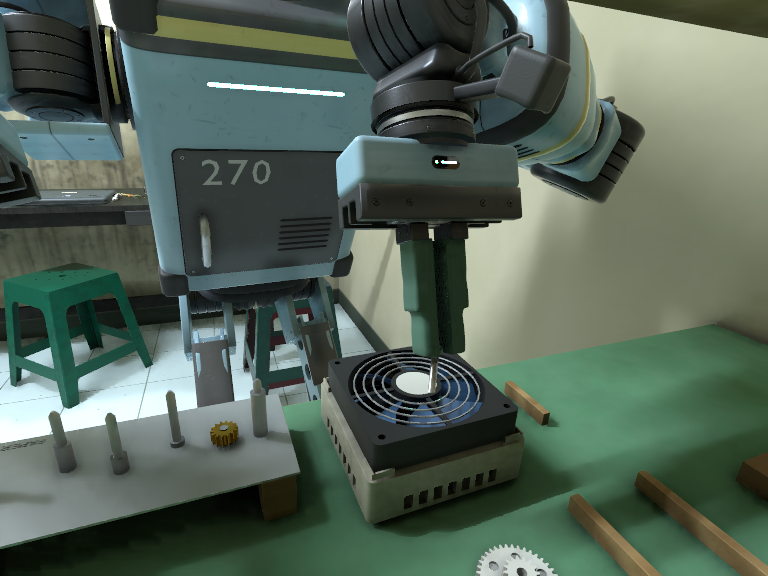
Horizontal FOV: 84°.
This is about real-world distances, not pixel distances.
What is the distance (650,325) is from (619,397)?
383 mm

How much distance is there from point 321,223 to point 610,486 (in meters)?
0.553

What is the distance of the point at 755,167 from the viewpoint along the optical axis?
0.600 meters

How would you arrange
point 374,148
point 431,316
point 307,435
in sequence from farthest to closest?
point 307,435
point 431,316
point 374,148

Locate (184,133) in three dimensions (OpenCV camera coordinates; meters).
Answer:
(-0.250, -0.193, 0.535)

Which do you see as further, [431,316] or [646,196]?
[646,196]

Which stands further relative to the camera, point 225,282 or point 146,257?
point 146,257

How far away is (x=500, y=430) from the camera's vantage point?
32.7 cm

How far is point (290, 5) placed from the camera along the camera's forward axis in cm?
50.8

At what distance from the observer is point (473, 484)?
327mm

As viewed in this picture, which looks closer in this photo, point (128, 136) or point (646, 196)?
point (646, 196)

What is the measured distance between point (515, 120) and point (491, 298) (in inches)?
37.15

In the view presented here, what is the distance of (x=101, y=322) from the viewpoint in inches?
89.86

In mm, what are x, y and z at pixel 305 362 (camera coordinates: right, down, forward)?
(-168, 160, 918)

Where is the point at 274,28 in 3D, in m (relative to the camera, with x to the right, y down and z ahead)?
(-0.124, -0.294, 0.485)

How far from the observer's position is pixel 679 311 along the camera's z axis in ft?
2.359

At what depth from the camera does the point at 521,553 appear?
0.914 feet

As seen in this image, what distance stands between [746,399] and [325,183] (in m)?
0.603

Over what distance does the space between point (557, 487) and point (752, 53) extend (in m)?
0.658

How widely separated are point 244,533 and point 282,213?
49.0 centimetres

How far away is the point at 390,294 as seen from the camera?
1.924 m

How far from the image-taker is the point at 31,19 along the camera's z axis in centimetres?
46.4

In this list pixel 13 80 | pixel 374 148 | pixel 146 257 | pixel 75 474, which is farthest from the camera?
pixel 146 257
